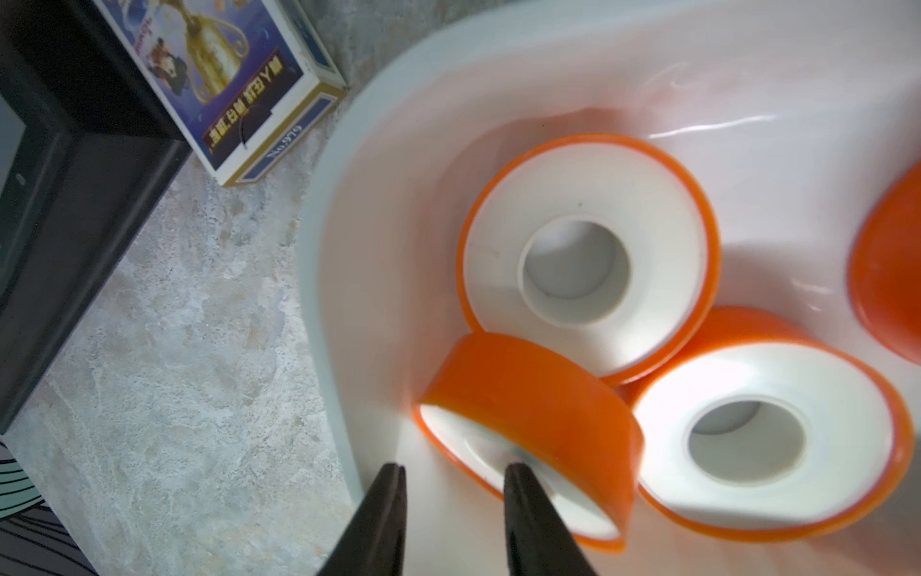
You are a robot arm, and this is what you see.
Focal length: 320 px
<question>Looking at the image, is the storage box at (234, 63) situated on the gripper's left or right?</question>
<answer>My answer: left.</answer>
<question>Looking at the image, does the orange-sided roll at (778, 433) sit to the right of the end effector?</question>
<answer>Yes.</answer>
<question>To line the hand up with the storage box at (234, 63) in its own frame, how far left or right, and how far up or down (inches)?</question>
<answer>You'd move 3.0 in left and 4.1 in up.</answer>
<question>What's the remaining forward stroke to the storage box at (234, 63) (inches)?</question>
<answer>Close to 2.8 in.</answer>
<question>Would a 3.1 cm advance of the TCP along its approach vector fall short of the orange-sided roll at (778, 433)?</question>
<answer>No.</answer>
